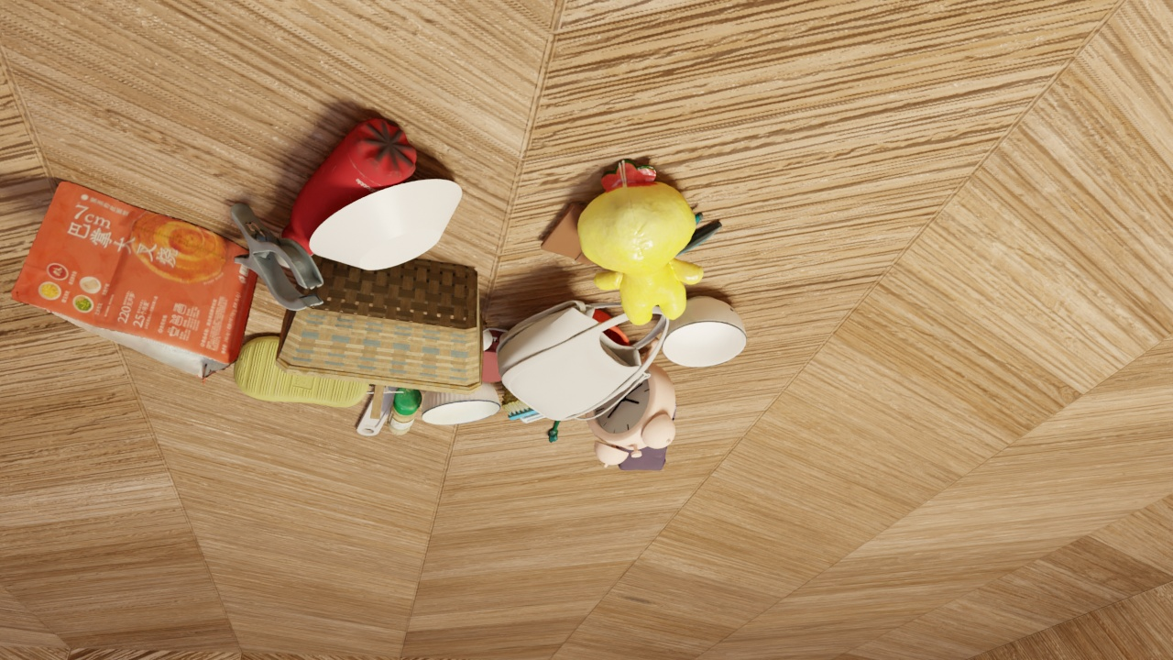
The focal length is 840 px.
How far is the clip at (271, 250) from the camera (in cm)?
92.9
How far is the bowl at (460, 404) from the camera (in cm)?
126.3
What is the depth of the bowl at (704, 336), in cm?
113.9
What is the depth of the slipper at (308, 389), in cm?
120.8
